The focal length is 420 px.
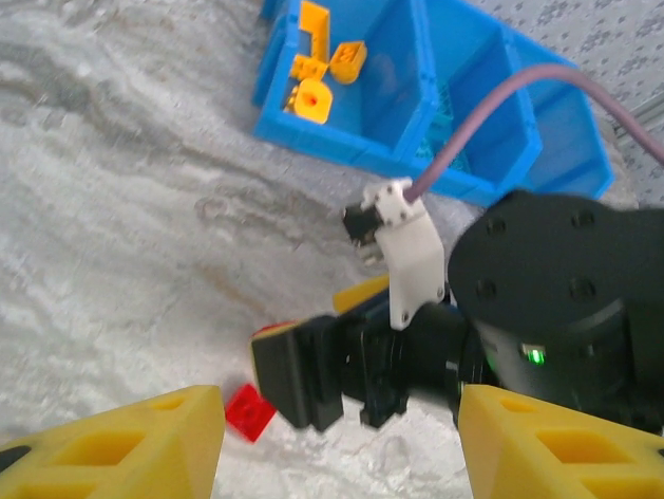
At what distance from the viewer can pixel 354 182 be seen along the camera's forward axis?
1.551ft

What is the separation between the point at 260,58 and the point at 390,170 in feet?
0.65

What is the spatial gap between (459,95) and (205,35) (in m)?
0.35

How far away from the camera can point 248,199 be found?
40.1 cm

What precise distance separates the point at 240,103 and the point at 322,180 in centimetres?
11.9

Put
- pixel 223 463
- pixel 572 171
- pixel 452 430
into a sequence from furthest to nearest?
pixel 572 171 > pixel 452 430 > pixel 223 463

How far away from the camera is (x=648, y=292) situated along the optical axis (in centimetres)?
11.0

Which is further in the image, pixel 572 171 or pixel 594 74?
pixel 594 74

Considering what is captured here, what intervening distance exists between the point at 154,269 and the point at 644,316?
32.2 cm

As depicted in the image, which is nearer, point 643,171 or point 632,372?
point 632,372

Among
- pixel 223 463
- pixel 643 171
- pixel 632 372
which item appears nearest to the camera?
pixel 632 372

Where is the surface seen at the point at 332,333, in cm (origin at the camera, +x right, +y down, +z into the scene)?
(0.0, 4.3, 21.2)

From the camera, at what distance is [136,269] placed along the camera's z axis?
1.086ft

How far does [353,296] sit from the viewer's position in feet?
1.04

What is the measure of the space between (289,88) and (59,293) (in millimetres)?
308

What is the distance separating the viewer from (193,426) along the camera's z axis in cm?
7.6

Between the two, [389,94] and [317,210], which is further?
[389,94]

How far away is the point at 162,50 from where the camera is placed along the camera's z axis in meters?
0.42

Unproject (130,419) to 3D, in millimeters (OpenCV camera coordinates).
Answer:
(-35, 30, 72)

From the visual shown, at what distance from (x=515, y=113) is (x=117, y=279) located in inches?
18.21

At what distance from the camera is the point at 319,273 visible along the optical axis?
40.7 cm

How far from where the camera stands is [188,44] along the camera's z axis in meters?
0.44

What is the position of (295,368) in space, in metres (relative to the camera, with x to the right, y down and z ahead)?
(-0.019, 0.062, 0.218)
